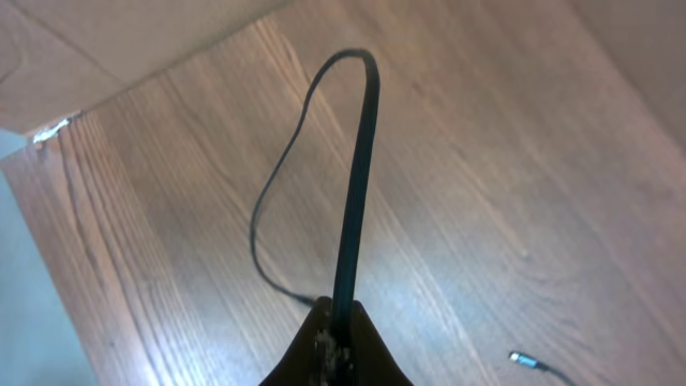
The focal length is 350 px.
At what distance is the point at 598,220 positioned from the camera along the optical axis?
45.2cm

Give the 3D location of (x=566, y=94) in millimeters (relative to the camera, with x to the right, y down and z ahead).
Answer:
(308, -137, 478)

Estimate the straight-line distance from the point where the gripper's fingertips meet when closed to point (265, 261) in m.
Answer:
0.371

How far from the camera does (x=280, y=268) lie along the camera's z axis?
1.466 feet

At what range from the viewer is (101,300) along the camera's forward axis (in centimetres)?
44.2

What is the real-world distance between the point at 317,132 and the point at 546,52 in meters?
0.342

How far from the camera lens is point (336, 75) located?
48.5 cm

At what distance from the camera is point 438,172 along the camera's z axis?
1.520 ft

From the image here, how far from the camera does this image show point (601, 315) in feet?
1.425

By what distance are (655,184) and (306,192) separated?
18.29 inches

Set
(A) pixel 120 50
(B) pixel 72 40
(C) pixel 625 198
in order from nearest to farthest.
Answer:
(B) pixel 72 40 → (A) pixel 120 50 → (C) pixel 625 198

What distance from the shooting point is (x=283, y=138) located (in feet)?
1.551

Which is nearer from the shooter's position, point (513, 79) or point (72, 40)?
point (72, 40)

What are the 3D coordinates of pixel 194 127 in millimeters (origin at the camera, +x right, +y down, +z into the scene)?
(-205, -91, 476)

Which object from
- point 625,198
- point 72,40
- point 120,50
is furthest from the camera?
point 625,198

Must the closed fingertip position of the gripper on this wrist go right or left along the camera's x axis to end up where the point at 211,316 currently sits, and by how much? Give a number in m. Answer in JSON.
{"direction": "left", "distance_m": 0.167}

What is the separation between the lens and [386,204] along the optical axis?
45.8 centimetres

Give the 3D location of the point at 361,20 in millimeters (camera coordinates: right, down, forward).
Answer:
(25, -247, 497)

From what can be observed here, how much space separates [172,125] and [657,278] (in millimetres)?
669

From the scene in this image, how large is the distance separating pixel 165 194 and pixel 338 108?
0.259 m

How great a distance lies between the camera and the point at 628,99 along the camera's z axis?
476 mm

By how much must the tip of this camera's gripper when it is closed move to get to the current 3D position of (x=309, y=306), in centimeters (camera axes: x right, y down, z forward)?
(-4.3, 10.8, 34.4)

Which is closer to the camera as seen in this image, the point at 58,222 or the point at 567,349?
the point at 567,349

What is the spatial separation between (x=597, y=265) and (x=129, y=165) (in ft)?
2.071

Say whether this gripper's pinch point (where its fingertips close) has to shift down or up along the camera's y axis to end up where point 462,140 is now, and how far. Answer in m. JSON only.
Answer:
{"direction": "up", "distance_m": 0.105}

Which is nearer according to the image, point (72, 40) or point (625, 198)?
point (72, 40)

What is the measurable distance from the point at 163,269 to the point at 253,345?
0.499ft
